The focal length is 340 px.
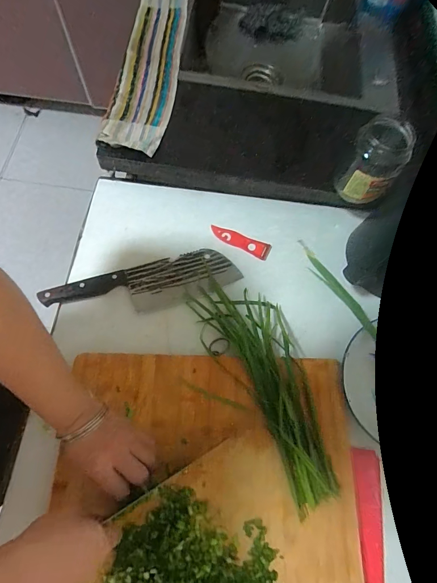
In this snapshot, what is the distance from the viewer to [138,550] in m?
0.376

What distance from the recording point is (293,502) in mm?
411

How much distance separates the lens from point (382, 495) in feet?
1.449

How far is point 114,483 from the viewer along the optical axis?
1.201ft

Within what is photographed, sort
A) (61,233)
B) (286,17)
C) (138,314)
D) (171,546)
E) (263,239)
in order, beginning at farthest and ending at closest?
1. (61,233)
2. (286,17)
3. (263,239)
4. (138,314)
5. (171,546)

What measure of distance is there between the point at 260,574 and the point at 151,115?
2.225ft

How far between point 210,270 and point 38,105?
155.5 centimetres

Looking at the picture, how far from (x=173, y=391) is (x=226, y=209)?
322mm

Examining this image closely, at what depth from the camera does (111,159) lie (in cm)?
54.9

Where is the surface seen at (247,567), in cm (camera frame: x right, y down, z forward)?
(3.3, 31.7, 38.8)

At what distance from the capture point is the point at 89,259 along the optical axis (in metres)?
0.544

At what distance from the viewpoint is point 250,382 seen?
0.463 metres

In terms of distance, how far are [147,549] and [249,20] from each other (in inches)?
45.15

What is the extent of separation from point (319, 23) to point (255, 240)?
80.2 centimetres

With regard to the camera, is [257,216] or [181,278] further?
[257,216]

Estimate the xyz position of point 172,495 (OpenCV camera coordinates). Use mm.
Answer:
(-55, 245, 406)

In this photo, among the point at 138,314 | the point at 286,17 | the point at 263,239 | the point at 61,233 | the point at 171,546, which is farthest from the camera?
the point at 61,233

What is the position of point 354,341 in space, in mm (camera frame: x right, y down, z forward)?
(197, 72, 488)

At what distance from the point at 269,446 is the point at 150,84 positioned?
0.621m

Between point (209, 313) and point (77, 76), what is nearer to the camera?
point (209, 313)

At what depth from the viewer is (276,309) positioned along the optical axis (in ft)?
1.726

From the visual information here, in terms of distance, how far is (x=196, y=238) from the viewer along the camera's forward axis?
570mm

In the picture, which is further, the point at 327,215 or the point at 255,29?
the point at 255,29
